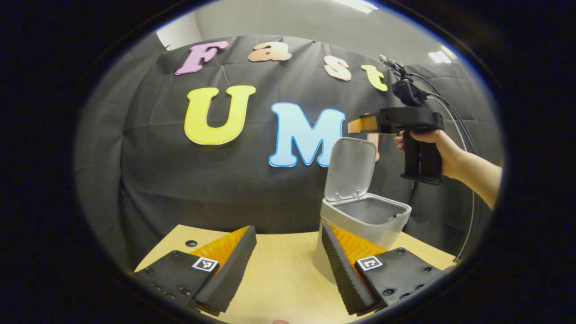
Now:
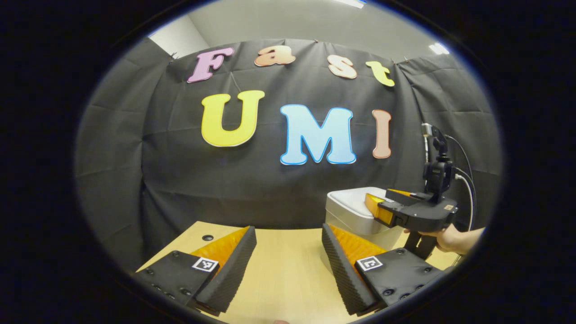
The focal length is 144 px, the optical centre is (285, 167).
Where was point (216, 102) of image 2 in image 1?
[203, 96]
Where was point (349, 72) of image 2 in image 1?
[344, 74]
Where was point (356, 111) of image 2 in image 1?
[349, 114]
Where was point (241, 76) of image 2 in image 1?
[232, 70]
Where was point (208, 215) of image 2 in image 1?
[190, 218]
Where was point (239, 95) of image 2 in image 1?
[228, 90]
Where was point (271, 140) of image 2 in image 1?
[260, 140]
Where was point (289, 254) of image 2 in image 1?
[280, 262]
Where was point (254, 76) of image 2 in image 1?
[245, 71]
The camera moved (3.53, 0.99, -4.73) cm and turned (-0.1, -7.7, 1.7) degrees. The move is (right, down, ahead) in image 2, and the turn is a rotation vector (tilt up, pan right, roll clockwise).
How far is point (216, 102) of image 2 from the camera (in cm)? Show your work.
In image 1: (203, 96)
Lens distortion: too large to triangulate
Estimated depth ≈ 66.4 cm
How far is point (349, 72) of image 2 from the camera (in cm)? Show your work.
In image 1: (344, 74)
Lens distortion: too large to triangulate
Estimated depth ≈ 73.2 cm
